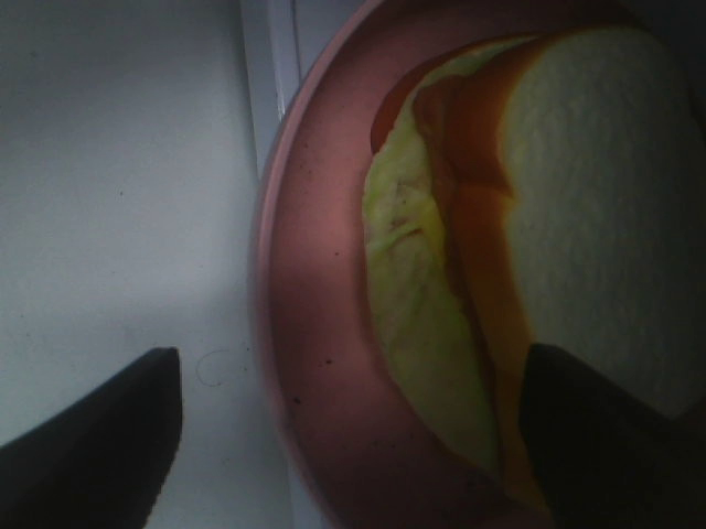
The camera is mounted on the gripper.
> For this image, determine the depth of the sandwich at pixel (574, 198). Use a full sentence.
The distance from the camera to the sandwich at pixel (574, 198) comes out to 0.162 m.
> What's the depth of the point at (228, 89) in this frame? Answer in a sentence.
Relative to the camera, the point at (228, 89) sits at a depth of 0.218 m.
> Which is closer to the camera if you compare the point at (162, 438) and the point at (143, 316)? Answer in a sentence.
Comparing the point at (162, 438) with the point at (143, 316), the nearer to the camera is the point at (162, 438).
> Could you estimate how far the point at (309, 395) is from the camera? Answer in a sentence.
In this image, the depth of the point at (309, 395) is roughly 0.165 m.
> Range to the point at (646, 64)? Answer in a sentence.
The point at (646, 64) has a depth from the camera of 0.178 m.
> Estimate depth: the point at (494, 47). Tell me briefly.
The point at (494, 47) sits 0.182 m from the camera.
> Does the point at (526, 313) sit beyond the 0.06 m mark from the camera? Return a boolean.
true
